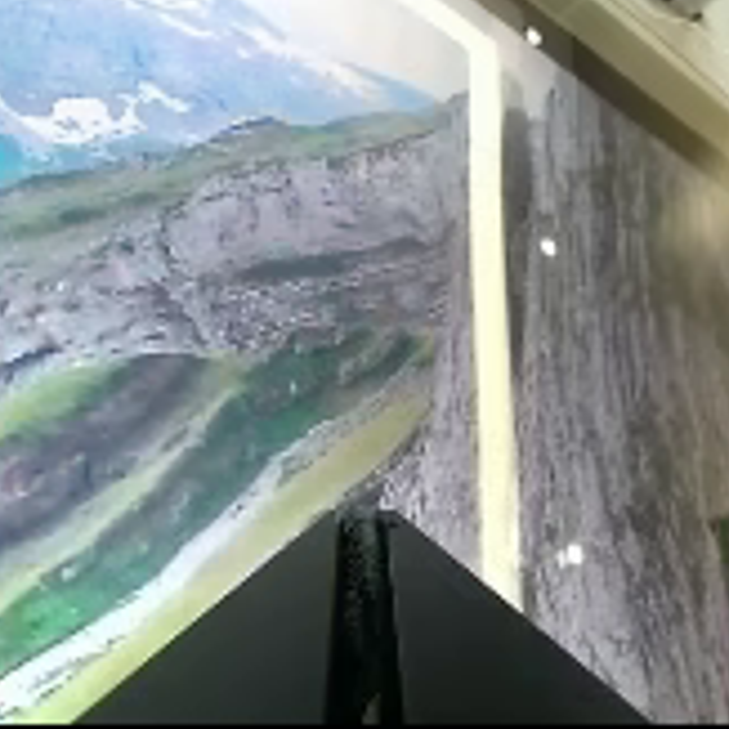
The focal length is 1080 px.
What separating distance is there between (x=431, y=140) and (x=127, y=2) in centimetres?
20.8

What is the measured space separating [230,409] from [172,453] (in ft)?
0.12

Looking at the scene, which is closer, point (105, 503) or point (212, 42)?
point (105, 503)

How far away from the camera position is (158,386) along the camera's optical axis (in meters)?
0.42

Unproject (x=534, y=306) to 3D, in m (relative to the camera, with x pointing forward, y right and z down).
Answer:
(0.641, 0.101, -0.034)

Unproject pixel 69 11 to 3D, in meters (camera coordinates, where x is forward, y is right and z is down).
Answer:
(0.479, -0.133, -0.159)

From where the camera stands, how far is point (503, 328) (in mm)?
609

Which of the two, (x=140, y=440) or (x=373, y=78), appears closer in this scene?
(x=140, y=440)

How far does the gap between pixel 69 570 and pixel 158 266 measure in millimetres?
141

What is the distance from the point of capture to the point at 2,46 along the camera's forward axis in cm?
44.3

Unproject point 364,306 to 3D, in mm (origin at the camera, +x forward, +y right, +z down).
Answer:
(532, 0, -29)

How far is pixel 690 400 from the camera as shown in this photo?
72.6 cm

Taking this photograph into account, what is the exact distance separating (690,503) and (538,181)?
0.23 m

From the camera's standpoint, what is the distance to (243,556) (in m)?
0.42

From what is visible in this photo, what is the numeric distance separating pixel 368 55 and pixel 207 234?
0.692 feet

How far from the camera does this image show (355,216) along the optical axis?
1.824ft

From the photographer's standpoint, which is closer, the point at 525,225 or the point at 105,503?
the point at 105,503

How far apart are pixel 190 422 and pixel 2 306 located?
8.6 centimetres

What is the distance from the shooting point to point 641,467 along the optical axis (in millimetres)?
650

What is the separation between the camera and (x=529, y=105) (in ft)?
2.45

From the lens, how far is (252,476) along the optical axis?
44.1cm
